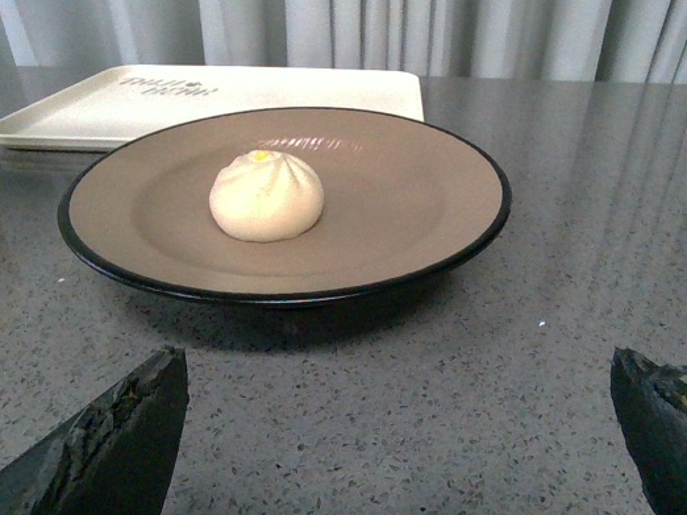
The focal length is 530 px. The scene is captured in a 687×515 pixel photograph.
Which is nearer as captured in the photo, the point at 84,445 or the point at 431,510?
the point at 84,445

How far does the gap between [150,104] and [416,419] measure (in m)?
0.48

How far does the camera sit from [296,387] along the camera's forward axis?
21.3 centimetres

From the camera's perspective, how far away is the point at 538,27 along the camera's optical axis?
0.67m

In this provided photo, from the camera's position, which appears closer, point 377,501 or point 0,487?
point 0,487

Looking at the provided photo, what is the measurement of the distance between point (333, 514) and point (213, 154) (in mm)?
237

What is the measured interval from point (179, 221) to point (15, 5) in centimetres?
60.3

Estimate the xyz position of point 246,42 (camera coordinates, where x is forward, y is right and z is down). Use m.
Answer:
(0.684, -0.128, -0.284)

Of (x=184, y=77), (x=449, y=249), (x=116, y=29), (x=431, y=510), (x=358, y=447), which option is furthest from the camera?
(x=116, y=29)

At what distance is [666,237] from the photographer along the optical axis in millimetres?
322

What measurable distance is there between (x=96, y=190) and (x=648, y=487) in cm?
26.1

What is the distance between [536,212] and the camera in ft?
1.15

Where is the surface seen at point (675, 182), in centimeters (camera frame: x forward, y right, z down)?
(39.6, 25.5, -5.8)

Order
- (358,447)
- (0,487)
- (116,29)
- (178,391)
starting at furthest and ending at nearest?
(116,29) → (358,447) → (178,391) → (0,487)

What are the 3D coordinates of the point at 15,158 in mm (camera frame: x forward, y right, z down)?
(429, -272, -82)

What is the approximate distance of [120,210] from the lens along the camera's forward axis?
10.28 inches

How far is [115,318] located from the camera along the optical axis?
0.25 meters

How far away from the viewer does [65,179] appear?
39.0 cm

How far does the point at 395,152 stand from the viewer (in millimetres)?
334

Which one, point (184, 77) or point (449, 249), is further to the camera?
point (184, 77)

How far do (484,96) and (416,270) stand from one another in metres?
0.46

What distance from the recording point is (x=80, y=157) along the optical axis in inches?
16.89
